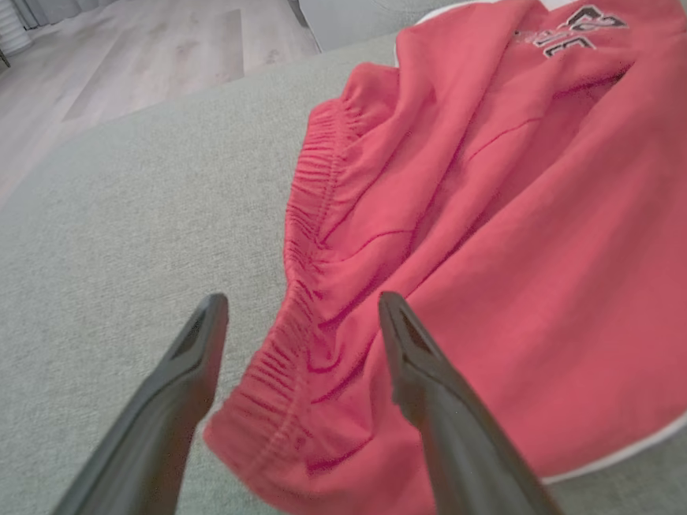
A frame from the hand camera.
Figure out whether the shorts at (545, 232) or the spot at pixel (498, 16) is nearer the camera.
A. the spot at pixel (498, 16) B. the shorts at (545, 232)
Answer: B
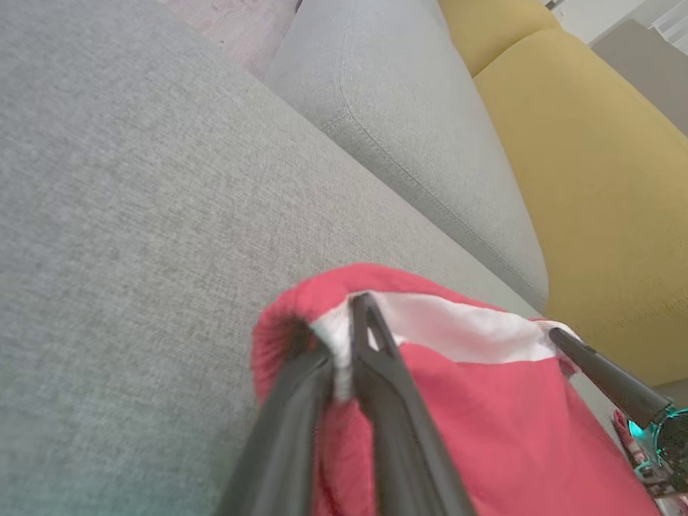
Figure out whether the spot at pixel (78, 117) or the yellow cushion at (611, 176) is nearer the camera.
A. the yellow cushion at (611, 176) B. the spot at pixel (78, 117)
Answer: B
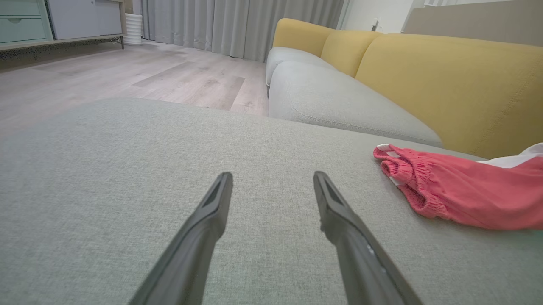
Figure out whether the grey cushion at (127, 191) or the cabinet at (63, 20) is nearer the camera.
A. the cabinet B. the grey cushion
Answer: B
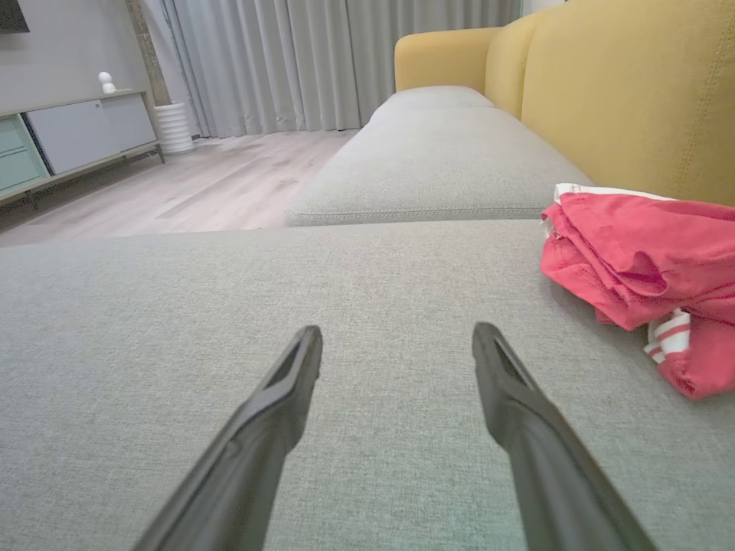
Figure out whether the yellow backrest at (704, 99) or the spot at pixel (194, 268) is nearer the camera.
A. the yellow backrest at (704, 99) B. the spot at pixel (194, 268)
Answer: B
